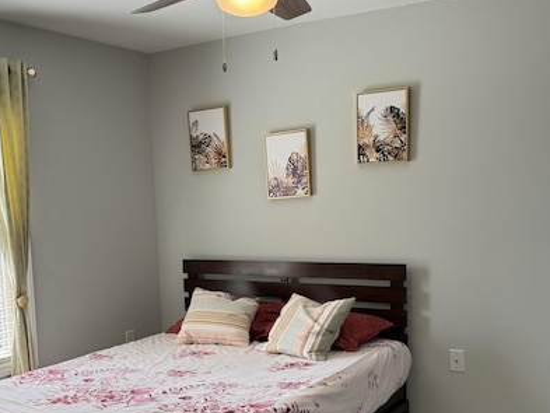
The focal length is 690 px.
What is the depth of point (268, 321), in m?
4.078
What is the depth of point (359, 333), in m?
3.734
